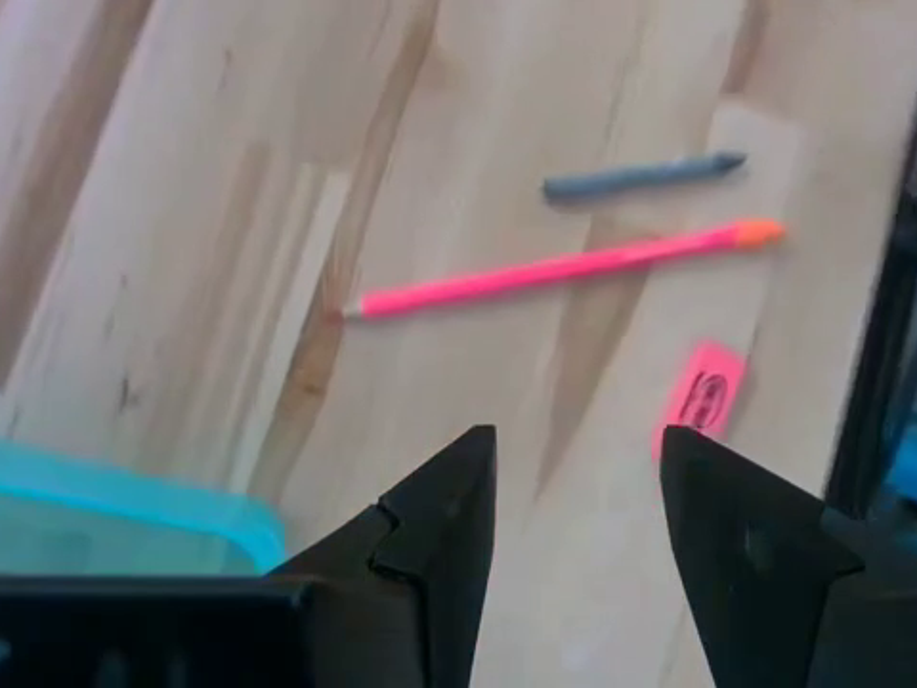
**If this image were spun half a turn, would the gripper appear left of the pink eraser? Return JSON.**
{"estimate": "no"}

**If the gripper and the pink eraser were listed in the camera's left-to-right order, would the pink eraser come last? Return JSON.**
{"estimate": "yes"}

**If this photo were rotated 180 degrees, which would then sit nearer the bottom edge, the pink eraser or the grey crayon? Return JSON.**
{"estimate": "the grey crayon"}

